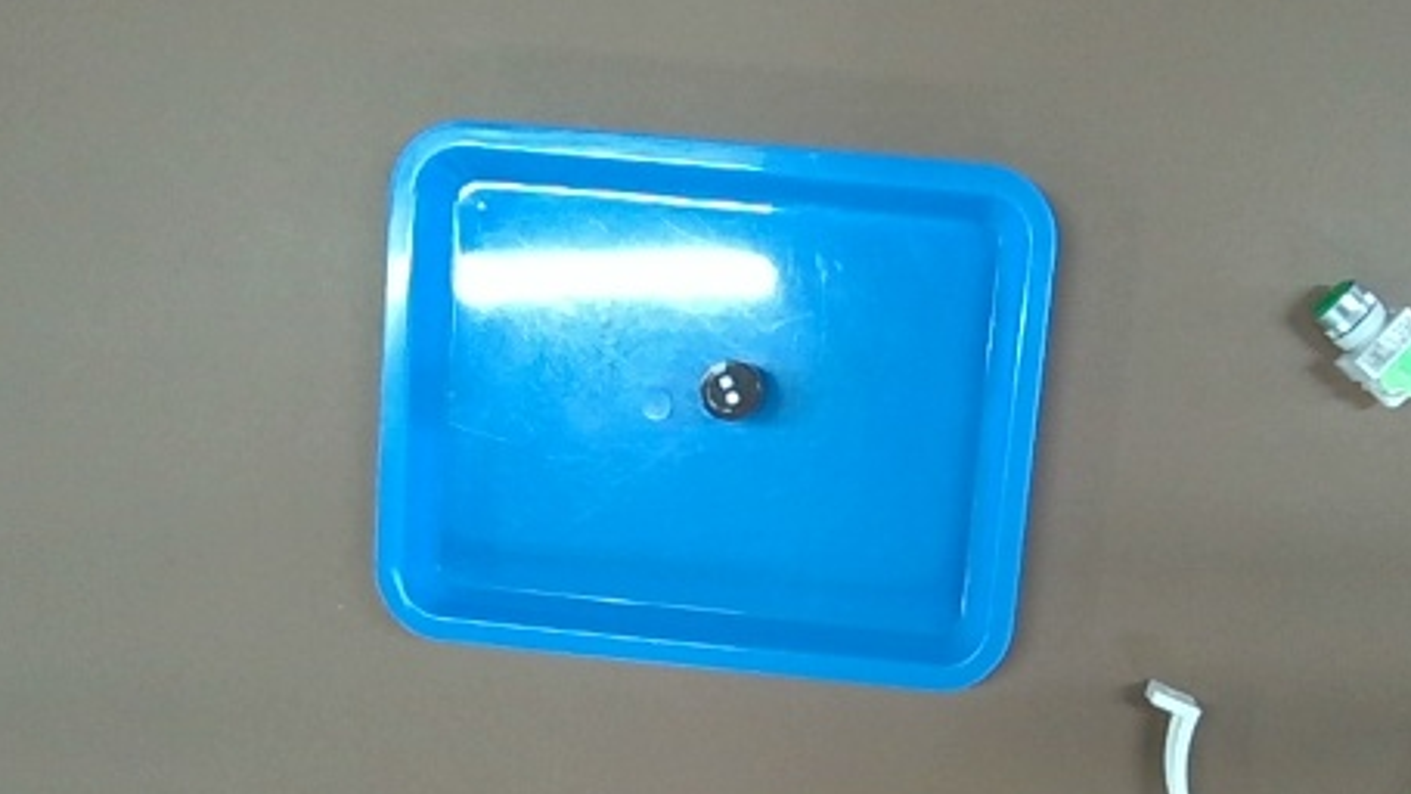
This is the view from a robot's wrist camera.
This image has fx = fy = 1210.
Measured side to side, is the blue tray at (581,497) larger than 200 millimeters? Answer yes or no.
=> yes
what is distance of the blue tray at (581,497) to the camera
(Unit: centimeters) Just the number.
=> 64
